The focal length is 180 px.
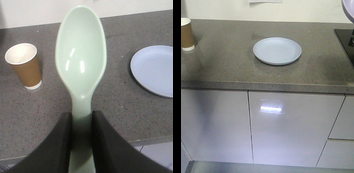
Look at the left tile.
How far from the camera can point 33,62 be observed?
499 millimetres

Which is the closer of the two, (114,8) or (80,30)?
(80,30)

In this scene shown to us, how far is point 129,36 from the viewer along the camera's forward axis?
73.6 centimetres

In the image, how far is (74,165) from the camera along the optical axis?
117 mm

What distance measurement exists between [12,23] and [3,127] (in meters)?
0.517

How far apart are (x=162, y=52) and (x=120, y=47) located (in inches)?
5.95

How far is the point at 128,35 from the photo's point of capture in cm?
74.2

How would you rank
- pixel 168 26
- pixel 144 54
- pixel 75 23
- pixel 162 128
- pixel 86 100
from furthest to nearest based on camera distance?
pixel 168 26
pixel 144 54
pixel 162 128
pixel 75 23
pixel 86 100

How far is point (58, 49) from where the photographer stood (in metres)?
0.136

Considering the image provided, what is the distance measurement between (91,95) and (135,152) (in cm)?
6.0

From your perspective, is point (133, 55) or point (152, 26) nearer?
point (133, 55)

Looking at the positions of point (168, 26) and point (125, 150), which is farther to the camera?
point (168, 26)

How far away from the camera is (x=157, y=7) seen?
844mm

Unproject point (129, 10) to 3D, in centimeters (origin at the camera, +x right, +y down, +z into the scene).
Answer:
(20.2, -35.7, 83.2)

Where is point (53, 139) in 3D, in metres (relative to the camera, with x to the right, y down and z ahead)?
(-0.015, 0.025, 0.083)

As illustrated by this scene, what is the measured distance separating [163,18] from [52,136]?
2.877 ft

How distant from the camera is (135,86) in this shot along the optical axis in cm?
56.9

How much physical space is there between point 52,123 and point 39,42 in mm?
383

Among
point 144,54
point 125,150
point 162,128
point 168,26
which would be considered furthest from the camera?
point 168,26

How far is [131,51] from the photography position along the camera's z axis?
0.677 metres

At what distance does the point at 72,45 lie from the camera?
0.472 feet

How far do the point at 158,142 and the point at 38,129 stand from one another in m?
0.317

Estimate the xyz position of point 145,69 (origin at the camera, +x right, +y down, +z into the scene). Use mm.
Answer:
(199, -59, 605)
